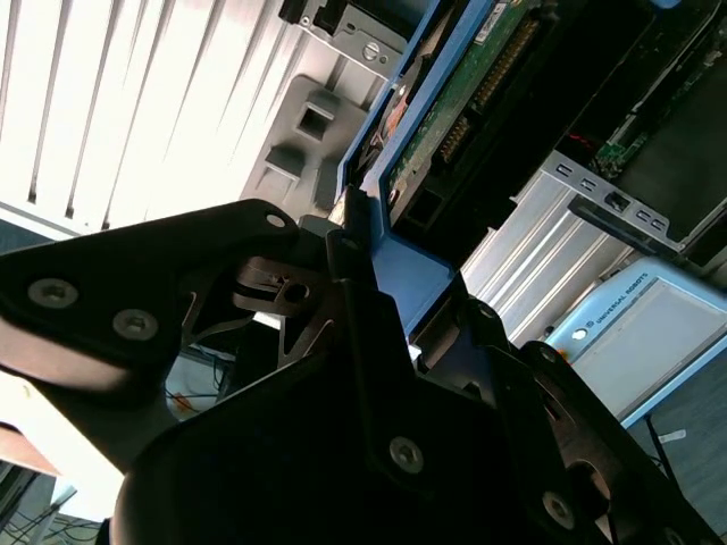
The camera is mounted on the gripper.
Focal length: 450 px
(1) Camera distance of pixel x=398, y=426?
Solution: 70 mm
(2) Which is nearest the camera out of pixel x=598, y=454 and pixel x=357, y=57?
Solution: pixel x=598, y=454
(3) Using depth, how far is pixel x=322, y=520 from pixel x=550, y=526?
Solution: 35 mm
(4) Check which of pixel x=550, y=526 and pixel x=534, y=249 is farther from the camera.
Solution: pixel x=534, y=249
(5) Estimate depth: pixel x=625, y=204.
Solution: 320 mm
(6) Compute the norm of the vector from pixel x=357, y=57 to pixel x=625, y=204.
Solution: 215 mm
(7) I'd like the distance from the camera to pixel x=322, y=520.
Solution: 58 mm
